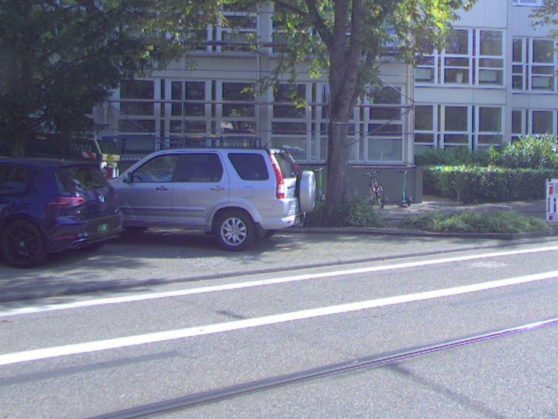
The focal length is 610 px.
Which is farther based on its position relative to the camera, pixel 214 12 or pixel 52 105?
pixel 52 105

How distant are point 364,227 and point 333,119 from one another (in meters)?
2.46

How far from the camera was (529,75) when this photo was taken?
105 feet

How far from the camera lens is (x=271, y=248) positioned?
998cm

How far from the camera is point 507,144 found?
2474 cm

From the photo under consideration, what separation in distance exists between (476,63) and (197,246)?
2386 centimetres

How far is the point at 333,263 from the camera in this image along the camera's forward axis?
8.77 m

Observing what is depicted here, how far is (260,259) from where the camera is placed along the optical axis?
8930 mm

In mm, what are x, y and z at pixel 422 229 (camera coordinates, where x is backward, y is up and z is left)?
(-11861, -373, -2824)

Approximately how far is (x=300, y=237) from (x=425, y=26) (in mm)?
7594

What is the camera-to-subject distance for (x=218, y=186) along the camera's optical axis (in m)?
10.1

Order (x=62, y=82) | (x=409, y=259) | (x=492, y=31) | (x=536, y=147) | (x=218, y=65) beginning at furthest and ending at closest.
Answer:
(x=492, y=31), (x=536, y=147), (x=218, y=65), (x=62, y=82), (x=409, y=259)

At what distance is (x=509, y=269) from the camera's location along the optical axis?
26.5 feet

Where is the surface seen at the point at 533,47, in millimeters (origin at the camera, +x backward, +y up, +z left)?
(-33987, 9067, -14849)

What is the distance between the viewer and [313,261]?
900cm

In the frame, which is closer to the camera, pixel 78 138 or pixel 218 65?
pixel 78 138

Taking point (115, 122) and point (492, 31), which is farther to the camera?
point (492, 31)

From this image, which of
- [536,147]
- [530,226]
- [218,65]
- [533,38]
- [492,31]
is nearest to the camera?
[530,226]

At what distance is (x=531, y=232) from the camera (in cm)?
1180

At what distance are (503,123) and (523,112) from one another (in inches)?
109

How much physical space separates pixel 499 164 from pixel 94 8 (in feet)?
50.9

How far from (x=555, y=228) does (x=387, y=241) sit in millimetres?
4180

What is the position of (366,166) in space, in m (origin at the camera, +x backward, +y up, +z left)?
(-21.35, 1.46, -3.14)
